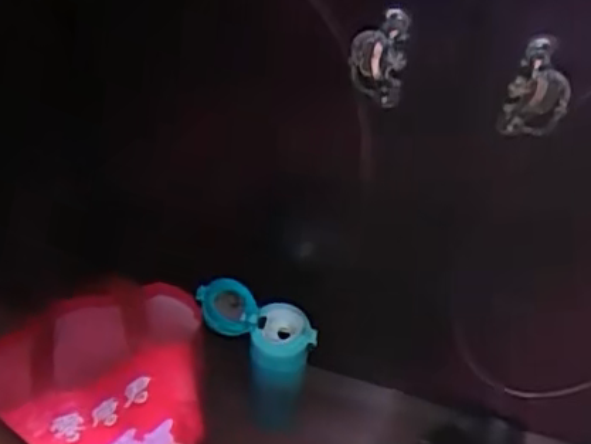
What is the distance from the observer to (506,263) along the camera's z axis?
719mm

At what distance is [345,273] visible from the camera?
78.7 cm

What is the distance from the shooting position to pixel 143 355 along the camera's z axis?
0.747 m

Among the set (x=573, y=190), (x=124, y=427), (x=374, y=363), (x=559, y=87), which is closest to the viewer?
(x=559, y=87)

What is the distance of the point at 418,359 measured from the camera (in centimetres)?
88.0

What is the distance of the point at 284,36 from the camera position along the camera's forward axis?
61.5cm

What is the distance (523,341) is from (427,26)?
0.374 metres

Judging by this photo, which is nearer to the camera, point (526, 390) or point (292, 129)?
point (292, 129)

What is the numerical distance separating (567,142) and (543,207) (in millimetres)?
73

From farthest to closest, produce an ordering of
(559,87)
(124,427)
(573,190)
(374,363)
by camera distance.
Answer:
(374,363) → (124,427) → (573,190) → (559,87)

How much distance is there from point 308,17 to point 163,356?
0.363m

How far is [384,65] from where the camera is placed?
0.583 metres

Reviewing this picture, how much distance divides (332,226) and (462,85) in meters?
0.177

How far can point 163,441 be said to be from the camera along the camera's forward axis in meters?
0.854

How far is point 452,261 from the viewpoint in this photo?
28.87 inches

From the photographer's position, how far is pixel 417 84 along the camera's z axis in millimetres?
603

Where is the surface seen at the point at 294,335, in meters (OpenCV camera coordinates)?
(-0.002, 0.115, 0.806)

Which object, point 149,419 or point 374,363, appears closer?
point 149,419

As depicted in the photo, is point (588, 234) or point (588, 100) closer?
point (588, 100)

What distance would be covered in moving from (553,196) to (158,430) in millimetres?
471

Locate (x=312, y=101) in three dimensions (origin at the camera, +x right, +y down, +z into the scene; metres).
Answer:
(0.014, -0.103, 0.681)

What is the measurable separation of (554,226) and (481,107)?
11.7 cm

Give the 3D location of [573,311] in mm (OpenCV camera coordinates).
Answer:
(258, 83, 756)
